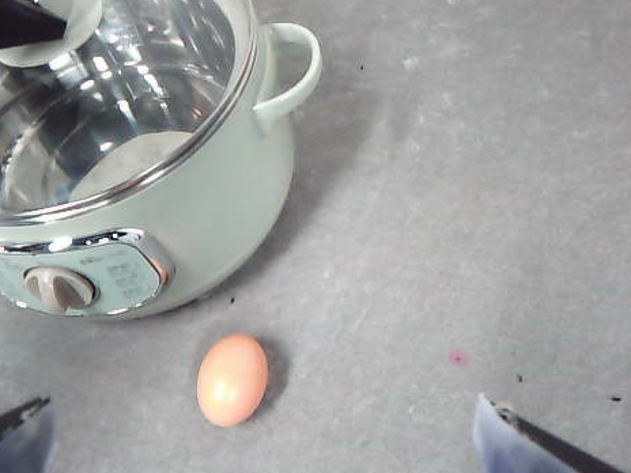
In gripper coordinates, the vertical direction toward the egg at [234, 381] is down.
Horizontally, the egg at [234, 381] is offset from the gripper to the left.
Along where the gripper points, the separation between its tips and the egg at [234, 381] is 208 mm.
